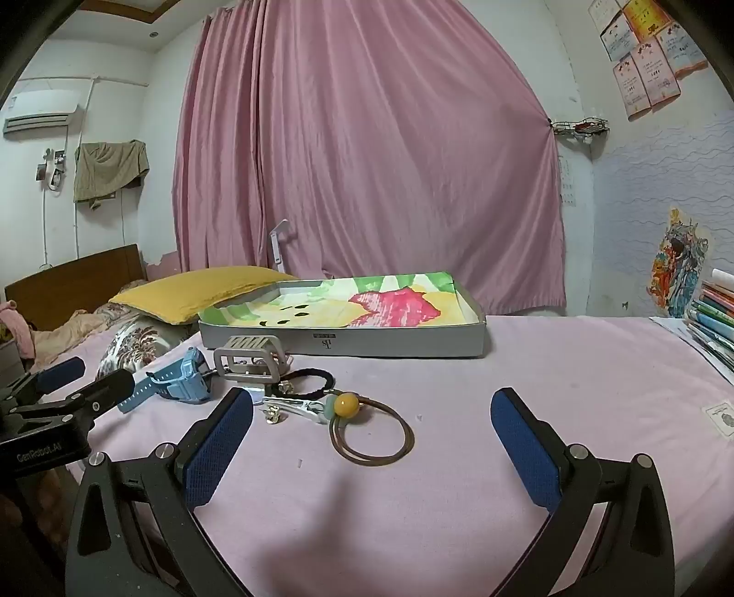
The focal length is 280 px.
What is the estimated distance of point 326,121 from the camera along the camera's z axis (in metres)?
1.256

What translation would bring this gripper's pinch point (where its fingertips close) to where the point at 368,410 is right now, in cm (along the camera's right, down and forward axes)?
(-0.2, 4.1, 8.0)

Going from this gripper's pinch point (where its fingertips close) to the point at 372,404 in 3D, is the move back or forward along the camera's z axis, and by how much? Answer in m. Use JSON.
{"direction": "forward", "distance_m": 0.083}

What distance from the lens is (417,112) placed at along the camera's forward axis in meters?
1.118

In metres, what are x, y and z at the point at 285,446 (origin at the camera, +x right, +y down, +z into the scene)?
(-0.057, 0.093, 0.171)

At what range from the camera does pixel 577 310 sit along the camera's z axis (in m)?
1.248

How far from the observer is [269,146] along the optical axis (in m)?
1.378

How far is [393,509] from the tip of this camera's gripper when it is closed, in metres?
0.071

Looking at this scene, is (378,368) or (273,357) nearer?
(273,357)

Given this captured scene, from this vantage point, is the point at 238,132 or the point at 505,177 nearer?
the point at 505,177

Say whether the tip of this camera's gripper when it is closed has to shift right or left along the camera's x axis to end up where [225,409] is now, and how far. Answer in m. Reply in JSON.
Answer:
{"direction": "left", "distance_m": 0.052}

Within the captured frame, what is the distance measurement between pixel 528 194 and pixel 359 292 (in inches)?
45.00

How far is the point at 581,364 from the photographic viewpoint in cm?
23.4

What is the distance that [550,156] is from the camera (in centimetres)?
103.7

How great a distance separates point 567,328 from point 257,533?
1.333 feet

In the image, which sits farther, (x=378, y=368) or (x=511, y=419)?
(x=378, y=368)

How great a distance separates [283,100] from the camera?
1277 millimetres

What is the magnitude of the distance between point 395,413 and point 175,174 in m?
2.200

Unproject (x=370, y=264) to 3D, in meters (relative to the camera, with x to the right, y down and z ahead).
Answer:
(0.007, -0.237, 1.461)

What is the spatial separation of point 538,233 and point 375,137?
3.067ft

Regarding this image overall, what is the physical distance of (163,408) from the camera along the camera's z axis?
196 mm

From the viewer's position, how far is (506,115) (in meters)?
1.010

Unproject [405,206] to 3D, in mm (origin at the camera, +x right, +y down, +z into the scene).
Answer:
(178, -501, 1298)

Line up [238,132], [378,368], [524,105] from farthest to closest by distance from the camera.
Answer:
1. [238,132]
2. [524,105]
3. [378,368]

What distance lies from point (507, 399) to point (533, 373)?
18.1 centimetres

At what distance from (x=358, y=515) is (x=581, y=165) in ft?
5.507

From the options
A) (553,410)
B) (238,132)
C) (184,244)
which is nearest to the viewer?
(553,410)
